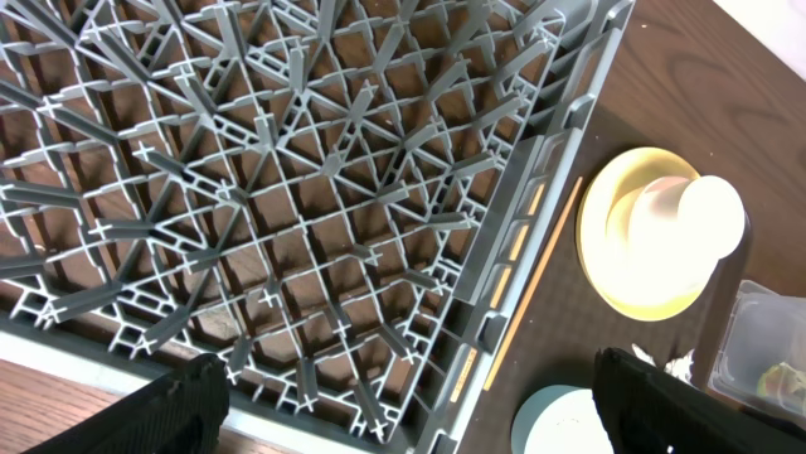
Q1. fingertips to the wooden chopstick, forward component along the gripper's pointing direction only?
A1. 12.8 inches

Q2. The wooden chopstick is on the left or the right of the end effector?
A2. right

